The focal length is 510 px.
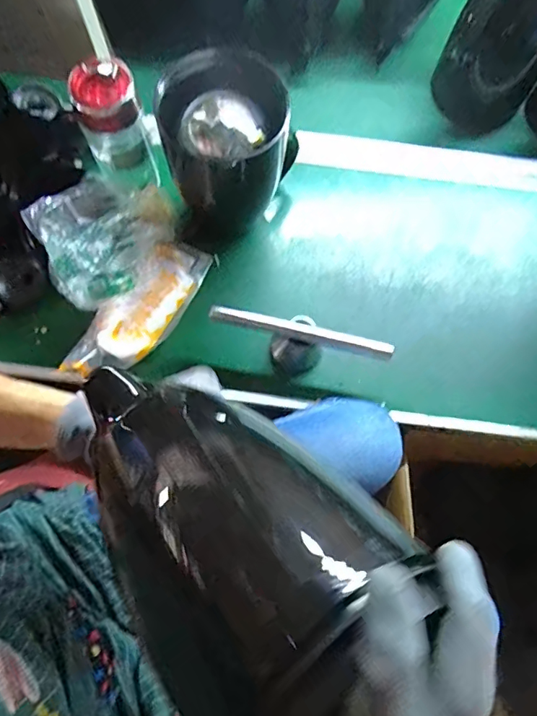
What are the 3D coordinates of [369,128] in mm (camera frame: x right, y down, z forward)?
(160, -361, 799)

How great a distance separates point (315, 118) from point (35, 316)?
0.513 metres

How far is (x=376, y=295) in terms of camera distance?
2.106 feet

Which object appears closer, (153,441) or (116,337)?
(153,441)

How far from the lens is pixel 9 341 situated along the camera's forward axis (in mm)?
614

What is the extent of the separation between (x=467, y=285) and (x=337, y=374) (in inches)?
8.13

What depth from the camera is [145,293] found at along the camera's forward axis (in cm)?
56.7

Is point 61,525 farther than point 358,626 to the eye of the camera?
Yes

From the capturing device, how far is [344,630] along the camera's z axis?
173 millimetres

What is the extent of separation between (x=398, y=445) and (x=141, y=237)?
1.146ft

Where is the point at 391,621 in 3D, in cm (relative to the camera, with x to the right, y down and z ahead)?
(4.0, 8.5, 16.4)

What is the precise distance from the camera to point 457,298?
63.8 cm

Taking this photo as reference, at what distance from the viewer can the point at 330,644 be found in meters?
0.171

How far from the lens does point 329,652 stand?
0.172 metres

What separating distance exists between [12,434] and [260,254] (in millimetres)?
386

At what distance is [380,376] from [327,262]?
0.530 ft

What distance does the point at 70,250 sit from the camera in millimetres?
503

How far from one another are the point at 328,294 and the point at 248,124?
0.227m

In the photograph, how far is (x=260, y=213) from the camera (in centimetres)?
60.8

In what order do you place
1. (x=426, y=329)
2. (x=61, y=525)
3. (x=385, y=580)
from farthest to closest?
1. (x=426, y=329)
2. (x=61, y=525)
3. (x=385, y=580)

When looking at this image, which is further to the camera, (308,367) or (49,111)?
(49,111)

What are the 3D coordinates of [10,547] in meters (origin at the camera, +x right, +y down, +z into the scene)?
(-0.222, 0.163, 0.436)

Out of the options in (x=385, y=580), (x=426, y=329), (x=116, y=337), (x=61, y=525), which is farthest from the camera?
(x=426, y=329)
